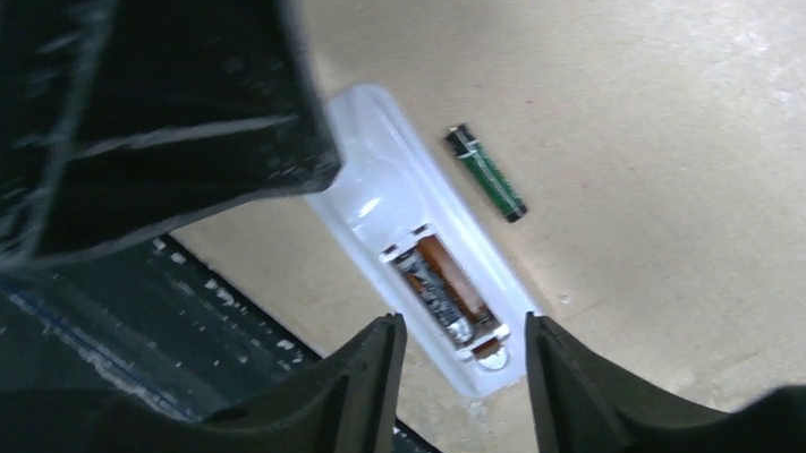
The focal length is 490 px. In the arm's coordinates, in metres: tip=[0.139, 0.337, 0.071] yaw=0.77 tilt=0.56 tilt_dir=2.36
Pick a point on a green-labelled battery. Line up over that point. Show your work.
Green-labelled battery: at (459, 138)
Going straight down, the gripper lands at: (466, 270)
Error right in the image ≈ -0.003 m
Error up in the image ≈ 0.049 m
Image right, in the arm's axes = (cos(yaw), sin(yaw)) = (cos(0.77), sin(0.77)) = (0.718, 0.696)
Image up, in the arm's axes = (-sin(yaw), cos(yaw)) = (-0.696, 0.718)
Move = error right · image right + error up · image up = -0.003 · (0.718, 0.696) + 0.049 · (-0.696, 0.718) = (-0.036, 0.033) m
Goal = tip + move = (0.139, 0.337) + (-0.036, 0.033) = (0.103, 0.370) m
Distance to move = √((-0.036)² + 0.033²) = 0.049 m
Lined up before the move (within 0.02 m)? 0.049 ≥ 0.02, so no
